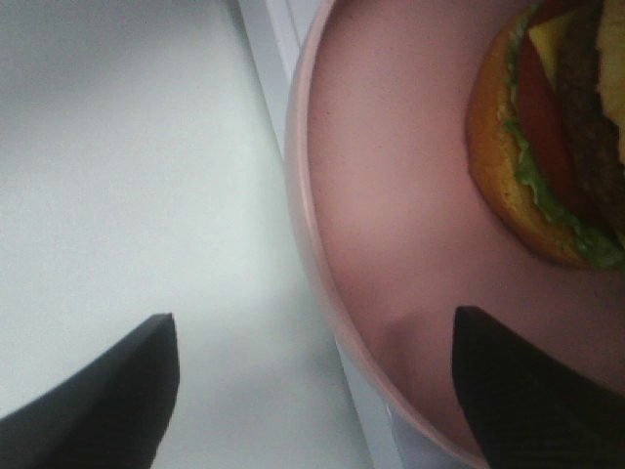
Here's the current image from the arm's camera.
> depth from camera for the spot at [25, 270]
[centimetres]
19.3 centimetres
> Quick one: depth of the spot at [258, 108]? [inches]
9.3 inches
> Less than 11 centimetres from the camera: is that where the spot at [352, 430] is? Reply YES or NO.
NO
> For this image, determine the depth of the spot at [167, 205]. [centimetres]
21.5 centimetres
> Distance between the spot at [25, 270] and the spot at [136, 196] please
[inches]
2.0 inches
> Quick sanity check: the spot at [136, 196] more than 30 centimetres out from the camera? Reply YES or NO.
NO
